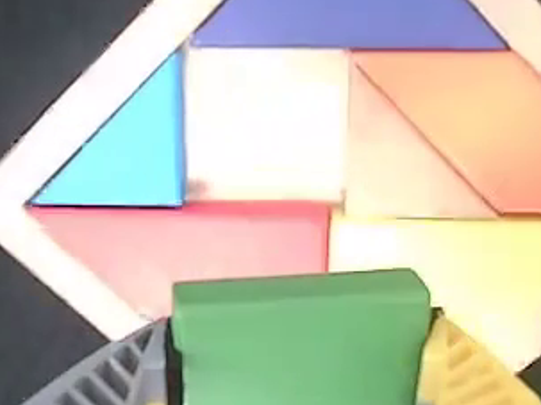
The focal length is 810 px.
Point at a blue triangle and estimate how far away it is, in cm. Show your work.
Pixel: (133, 165)
Edge pixels: (104, 126), (181, 200)
Size in pixels = √((181 - 104)² + (200 - 126)²) = 107 px
True size ≈ 2.4 cm
Distance = focal length · true size / size in pixels = 810 · 2.4 / 107 = 18.2 cm
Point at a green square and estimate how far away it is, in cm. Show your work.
Pixel: (299, 363)
Edge pixels: (182, 397), (414, 383)
Size in pixels = √((414 - 182)² + (397 - 383)²) = 232 px
True size ≈ 3.4 cm
Distance = focal length · true size / size in pixels = 810 · 3.4 / 232 = 11.9 cm
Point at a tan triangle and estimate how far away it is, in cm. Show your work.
Pixel: (399, 175)
Edge pixels: (346, 212), (425, 139)
Size in pixels = √((425 - 346)² + (212 - 139)²) = 108 px
True size ≈ 2.3 cm
Distance = focal length · true size / size in pixels = 810 · 2.3 / 108 = 17.2 cm
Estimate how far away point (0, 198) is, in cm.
18.7
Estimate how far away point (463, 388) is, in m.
0.110
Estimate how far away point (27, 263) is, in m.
0.191
